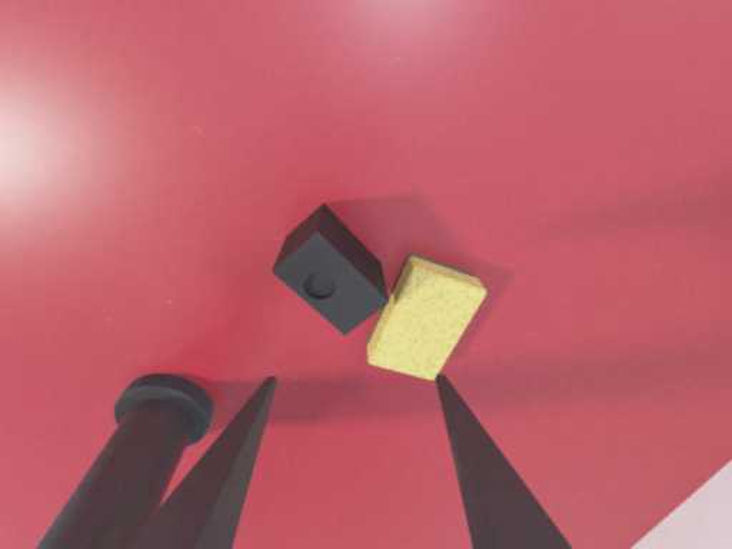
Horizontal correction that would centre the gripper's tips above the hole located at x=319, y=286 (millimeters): 23
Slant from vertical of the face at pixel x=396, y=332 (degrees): 90
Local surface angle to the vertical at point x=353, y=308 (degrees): 90
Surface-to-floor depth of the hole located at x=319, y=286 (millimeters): 5
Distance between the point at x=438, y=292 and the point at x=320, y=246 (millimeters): 110
